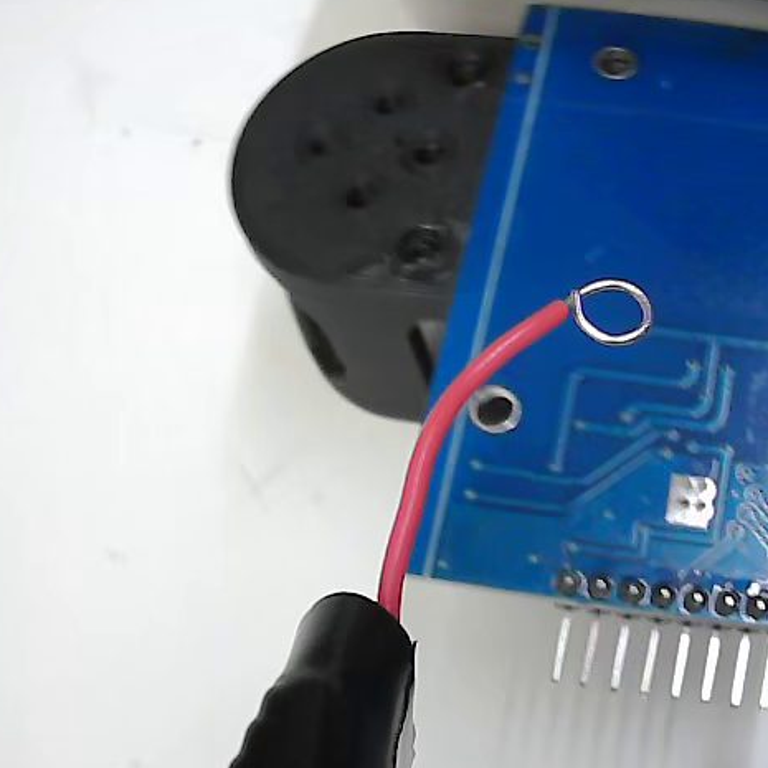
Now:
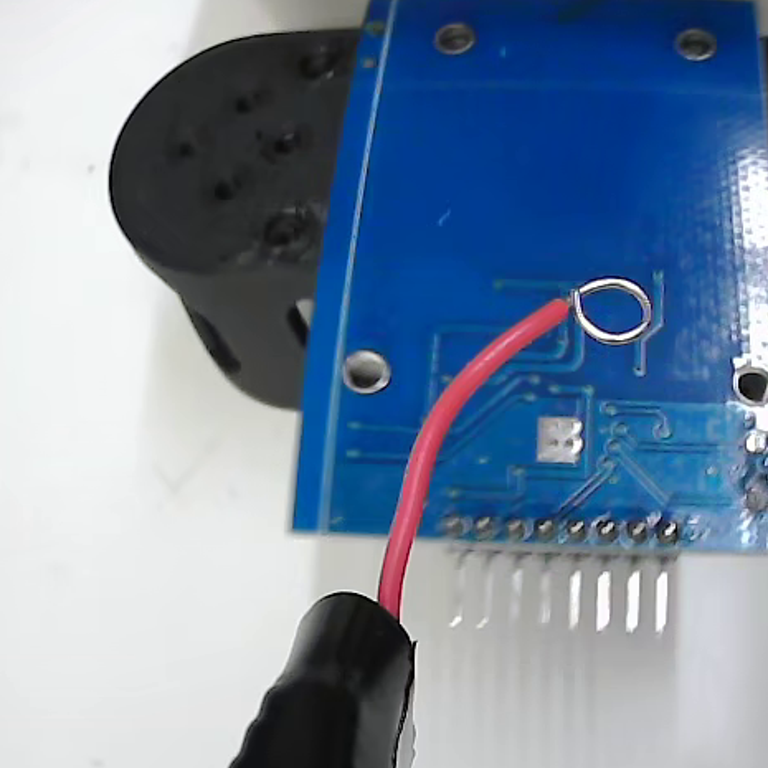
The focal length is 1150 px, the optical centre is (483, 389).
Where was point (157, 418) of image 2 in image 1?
[247, 414]
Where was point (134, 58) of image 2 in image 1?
[253, 32]
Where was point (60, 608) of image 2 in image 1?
[124, 598]
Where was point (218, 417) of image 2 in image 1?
[313, 420]
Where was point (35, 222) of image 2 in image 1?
[134, 190]
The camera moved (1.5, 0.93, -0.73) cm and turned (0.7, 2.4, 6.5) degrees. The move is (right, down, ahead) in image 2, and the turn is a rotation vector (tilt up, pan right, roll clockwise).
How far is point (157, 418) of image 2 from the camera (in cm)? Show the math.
Match in image 1: (247, 414)
Lens distortion: too large to triangulate
Depth ≈ 28.2 cm
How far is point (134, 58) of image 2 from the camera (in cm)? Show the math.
Match in image 1: (253, 32)
Lens distortion: too large to triangulate
Depth ≈ 33.0 cm
